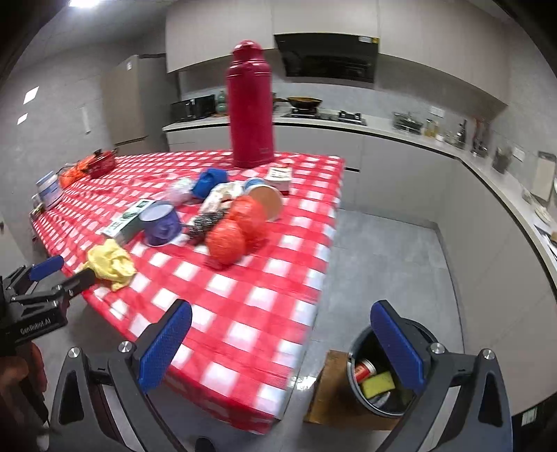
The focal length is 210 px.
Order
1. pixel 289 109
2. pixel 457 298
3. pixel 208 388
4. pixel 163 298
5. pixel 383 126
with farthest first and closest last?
pixel 289 109
pixel 383 126
pixel 457 298
pixel 163 298
pixel 208 388

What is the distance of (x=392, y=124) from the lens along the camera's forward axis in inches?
64.62

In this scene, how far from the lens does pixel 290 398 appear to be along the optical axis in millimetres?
803

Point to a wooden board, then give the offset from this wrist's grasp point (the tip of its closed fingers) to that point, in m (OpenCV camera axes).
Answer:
[327, 393], offset (0.134, 0.410, 0.361)

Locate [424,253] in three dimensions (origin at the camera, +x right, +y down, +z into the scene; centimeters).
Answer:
(120.3, 11.6, 148.6)

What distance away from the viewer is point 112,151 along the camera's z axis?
75.0 cm

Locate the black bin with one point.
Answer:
(379, 386)

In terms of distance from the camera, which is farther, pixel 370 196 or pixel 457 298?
pixel 370 196

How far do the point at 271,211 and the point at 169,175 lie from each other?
41.5cm

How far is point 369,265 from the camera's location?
4.658 ft

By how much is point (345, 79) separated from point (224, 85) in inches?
53.34

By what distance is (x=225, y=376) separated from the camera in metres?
0.180

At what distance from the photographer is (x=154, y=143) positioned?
1978mm

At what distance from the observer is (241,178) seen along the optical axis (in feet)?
1.717

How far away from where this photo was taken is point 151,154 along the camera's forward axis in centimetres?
83.8

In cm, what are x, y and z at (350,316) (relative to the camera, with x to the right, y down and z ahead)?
(40.2, 44.5, 113.4)

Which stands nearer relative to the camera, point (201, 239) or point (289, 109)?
point (201, 239)

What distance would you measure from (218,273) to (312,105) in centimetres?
189.7

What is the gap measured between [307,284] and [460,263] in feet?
5.063
